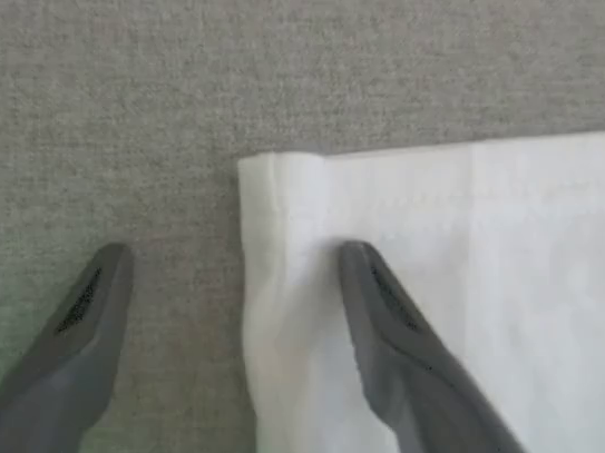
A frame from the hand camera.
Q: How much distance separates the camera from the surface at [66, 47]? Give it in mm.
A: about 106 mm
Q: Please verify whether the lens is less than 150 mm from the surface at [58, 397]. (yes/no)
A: yes
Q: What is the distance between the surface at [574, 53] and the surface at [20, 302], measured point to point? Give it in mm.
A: about 139 mm
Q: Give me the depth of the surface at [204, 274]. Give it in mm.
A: about 108 mm
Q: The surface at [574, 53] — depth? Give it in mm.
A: about 142 mm
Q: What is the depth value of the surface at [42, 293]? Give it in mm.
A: about 100 mm
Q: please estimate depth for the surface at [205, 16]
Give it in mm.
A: about 115 mm
